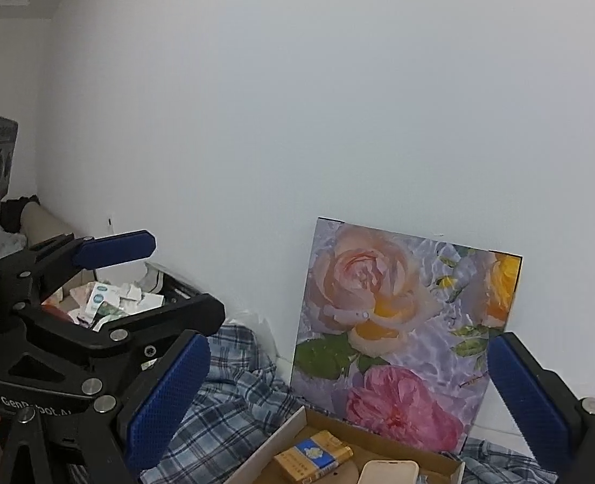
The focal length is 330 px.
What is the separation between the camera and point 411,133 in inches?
15.71

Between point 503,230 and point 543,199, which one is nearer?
point 543,199

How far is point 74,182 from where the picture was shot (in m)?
1.219

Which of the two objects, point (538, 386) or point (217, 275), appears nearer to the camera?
point (538, 386)

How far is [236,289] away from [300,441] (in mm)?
335

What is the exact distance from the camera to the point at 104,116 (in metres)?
0.938

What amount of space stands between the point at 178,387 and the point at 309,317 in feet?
1.390

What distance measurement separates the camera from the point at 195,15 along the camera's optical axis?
609mm

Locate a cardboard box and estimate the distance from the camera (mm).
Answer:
[261,457], 354 mm

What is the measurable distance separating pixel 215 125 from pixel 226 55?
0.473 feet

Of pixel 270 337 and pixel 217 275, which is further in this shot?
pixel 217 275

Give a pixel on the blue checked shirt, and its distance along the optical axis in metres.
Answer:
(235, 395), 0.493 metres

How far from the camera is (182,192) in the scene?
71.5 centimetres

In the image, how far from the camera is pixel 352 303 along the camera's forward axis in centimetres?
45.5

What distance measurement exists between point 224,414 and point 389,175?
421mm

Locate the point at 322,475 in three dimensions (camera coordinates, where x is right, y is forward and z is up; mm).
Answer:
(20, 330, -283)

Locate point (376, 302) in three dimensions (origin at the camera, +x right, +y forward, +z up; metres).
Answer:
(0.106, 0.433, -0.081)

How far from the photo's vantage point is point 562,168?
11.39 inches

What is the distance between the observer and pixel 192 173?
683 mm

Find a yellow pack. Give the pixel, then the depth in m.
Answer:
[312,459], 0.340 m
